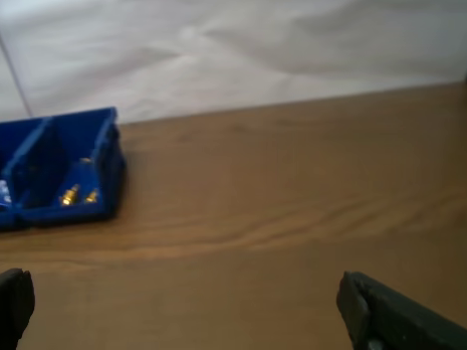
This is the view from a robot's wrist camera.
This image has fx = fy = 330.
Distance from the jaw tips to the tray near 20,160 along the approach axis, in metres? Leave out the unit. 0.253
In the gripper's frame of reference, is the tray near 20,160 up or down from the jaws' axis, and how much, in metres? down: 0.089
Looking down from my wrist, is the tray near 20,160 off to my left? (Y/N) Y.
